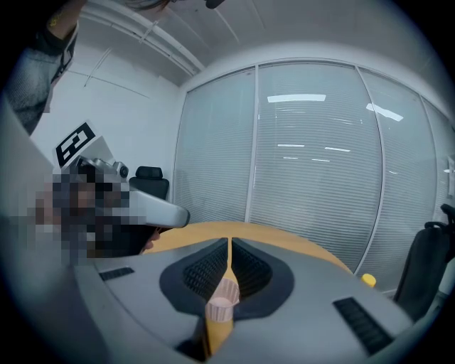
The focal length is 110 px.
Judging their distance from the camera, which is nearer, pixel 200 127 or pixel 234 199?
pixel 234 199

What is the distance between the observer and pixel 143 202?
0.284ft

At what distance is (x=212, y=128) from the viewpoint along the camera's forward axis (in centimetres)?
105.4

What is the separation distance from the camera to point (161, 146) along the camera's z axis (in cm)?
136.5

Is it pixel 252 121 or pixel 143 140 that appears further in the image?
pixel 143 140

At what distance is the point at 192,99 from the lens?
3.942 feet

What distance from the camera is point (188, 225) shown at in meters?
0.695

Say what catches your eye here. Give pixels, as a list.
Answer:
- pink cup (224, 298)

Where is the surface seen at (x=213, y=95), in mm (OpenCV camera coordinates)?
(-181, -1055, 1043)

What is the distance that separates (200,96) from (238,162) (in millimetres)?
1058

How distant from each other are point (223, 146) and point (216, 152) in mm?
91

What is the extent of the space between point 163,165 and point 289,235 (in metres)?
1.727

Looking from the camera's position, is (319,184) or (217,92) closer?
(319,184)

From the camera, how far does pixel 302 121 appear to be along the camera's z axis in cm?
66.2

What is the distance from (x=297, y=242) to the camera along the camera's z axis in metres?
0.552

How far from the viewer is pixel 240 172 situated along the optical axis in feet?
3.030

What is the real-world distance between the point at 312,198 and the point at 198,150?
3.821ft

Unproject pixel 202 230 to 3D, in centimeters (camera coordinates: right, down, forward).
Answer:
(-16.8, 29.6, 65.3)
